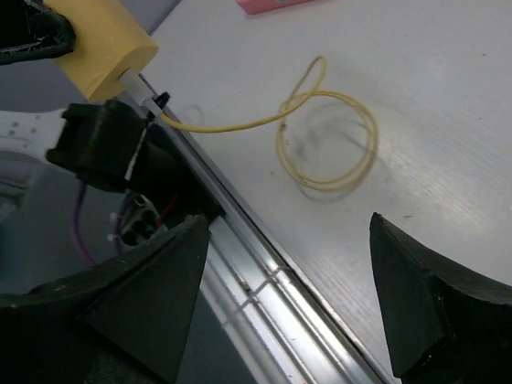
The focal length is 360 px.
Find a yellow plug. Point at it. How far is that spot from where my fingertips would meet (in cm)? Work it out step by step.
Where the fingertips would meet: pixel (287, 225), depth: about 14.9 cm
Yellow plug: pixel (112, 45), depth: about 17.0 cm
Ahead = object depth - fingertip depth = 17.0 - 14.9 = 2.1 cm
Right of the fingertips: about -8.4 cm
Down from the fingertips: about -8.3 cm
Total distance = sqrt(ahead^2 + right^2 + down^2) = sqrt(2.1^2 + (-8.4)^2 + (-8.3)^2) = 12.0 cm
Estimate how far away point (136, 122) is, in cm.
38.2
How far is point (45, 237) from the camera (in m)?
0.572
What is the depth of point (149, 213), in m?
0.468
